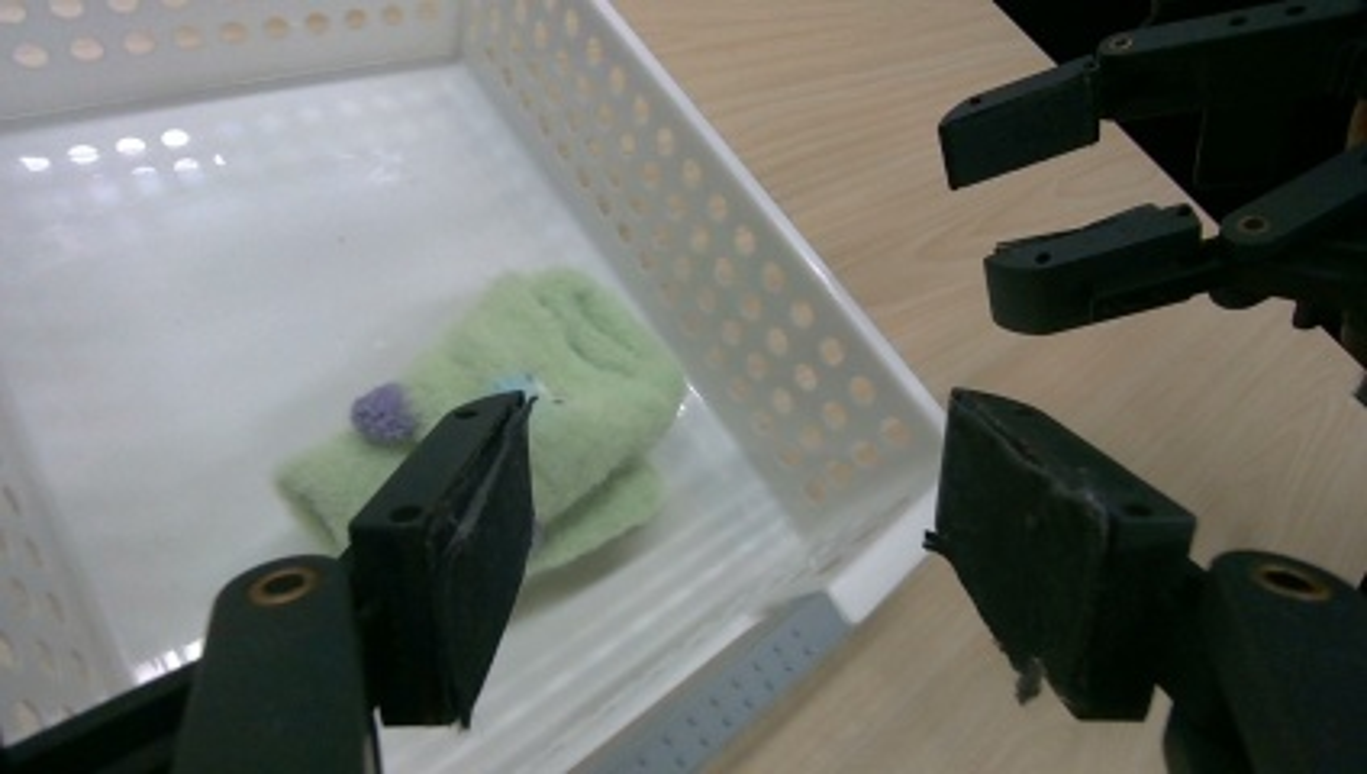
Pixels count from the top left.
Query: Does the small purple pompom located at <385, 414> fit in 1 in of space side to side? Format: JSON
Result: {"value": true}
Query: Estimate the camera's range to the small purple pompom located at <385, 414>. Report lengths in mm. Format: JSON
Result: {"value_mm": 182}
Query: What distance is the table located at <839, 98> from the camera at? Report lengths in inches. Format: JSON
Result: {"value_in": 16.1}
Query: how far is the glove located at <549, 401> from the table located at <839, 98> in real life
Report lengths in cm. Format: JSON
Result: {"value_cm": 30.2}
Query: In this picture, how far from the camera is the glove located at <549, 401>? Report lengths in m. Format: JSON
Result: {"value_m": 0.197}
